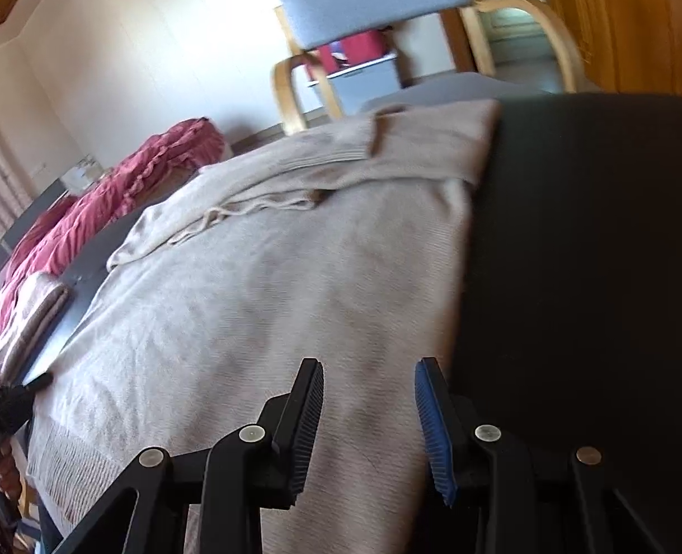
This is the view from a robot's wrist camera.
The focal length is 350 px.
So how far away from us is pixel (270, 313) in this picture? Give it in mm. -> about 217 mm
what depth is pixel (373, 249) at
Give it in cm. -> about 21.9 cm
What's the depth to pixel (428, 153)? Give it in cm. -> about 26.6 cm
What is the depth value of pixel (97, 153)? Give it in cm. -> about 284.2 cm
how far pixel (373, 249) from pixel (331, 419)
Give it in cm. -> about 11.2 cm
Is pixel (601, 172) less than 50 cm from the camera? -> yep
